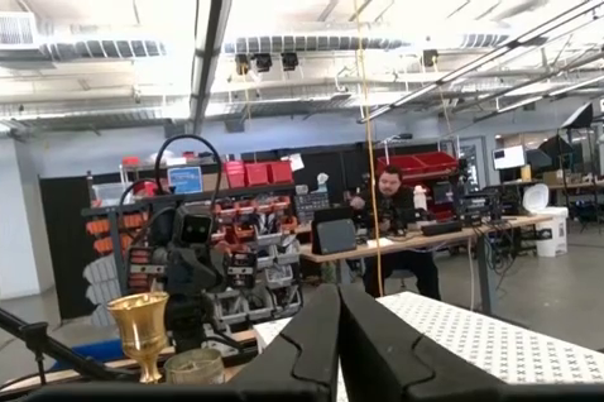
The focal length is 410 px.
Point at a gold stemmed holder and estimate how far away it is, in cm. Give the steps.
Position in the image: (138, 310)
Opposite edges: (120, 337), (167, 337)
Span in the image = 167 - 120 = 47 px
True span ≈ 2.4 cm
Depth = focal length · true span / span in the image = 410 · 2.4 / 47 = 20.9 cm
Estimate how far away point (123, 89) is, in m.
4.361
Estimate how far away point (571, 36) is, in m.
4.639
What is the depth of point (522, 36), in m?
4.227
